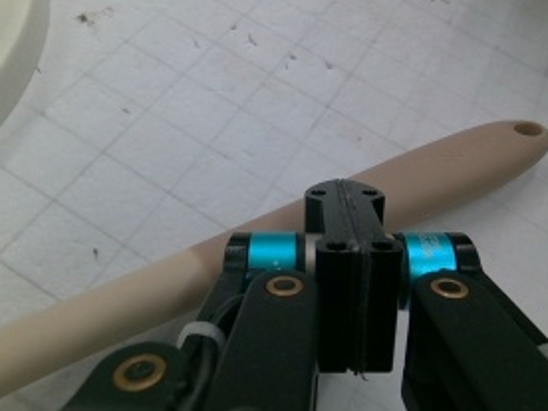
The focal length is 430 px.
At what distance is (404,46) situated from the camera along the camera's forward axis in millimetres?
174

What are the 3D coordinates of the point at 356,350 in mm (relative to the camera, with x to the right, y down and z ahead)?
(15, 26, 78)

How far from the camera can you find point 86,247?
11.7 centimetres

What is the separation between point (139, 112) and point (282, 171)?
0.162 ft

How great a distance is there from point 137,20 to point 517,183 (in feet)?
0.49

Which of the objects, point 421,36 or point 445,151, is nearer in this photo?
point 445,151

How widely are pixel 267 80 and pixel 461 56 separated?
0.286ft

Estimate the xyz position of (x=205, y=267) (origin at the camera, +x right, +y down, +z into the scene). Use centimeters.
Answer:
(-1.4, 1.3, 9.1)

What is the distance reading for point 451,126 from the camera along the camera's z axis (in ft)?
0.52

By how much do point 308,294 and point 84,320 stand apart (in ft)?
0.15

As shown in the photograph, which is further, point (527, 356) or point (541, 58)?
point (541, 58)

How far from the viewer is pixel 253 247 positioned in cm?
7.8

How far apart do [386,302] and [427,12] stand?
0.16m

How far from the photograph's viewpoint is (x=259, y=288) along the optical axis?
0.07 m

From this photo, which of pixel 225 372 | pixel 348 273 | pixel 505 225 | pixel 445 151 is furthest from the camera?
pixel 505 225

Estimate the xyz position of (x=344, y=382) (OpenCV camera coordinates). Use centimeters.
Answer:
(1.8, 4.5, 11.0)

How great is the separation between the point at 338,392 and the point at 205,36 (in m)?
0.13

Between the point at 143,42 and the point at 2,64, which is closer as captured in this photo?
the point at 2,64

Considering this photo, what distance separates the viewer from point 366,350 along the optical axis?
0.08 metres

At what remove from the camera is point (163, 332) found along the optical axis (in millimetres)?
91

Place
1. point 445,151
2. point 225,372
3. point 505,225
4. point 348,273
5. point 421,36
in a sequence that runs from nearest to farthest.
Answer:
point 225,372, point 348,273, point 445,151, point 505,225, point 421,36

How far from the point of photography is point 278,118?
146 millimetres

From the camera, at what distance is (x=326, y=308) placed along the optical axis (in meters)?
0.08
